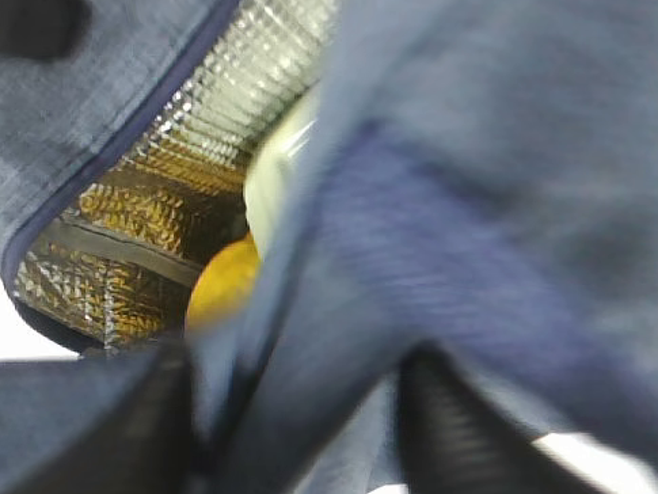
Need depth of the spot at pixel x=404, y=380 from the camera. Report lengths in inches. 4.2 in.
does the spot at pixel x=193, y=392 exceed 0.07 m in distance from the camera Yep.
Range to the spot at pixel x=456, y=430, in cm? 8.8 cm.
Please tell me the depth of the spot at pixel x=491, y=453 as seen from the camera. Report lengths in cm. 8.2 cm.
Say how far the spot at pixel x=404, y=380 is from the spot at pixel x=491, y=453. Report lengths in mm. 25 mm.
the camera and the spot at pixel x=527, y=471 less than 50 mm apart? Nope.
